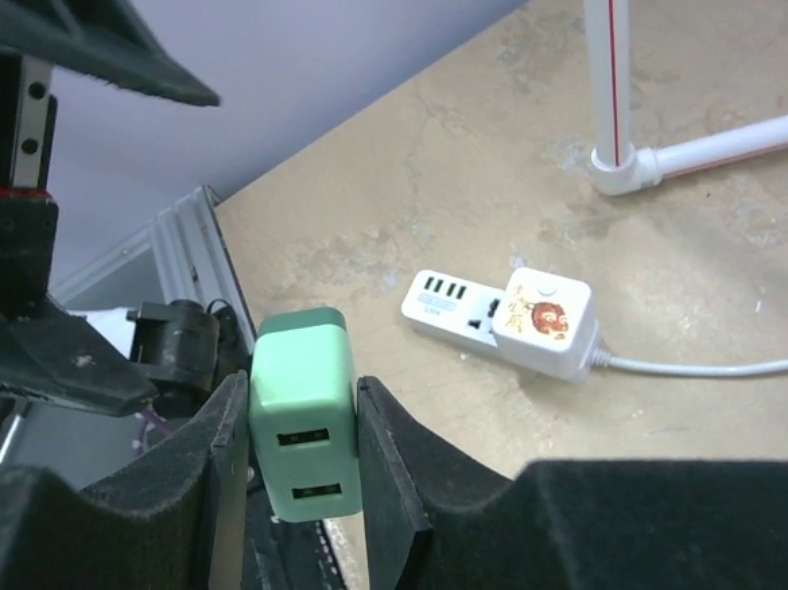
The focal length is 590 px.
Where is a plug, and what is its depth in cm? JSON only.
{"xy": [301, 402], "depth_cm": 13.5}
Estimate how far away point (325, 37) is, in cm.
66.1
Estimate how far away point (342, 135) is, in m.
0.704
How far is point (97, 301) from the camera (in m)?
0.757
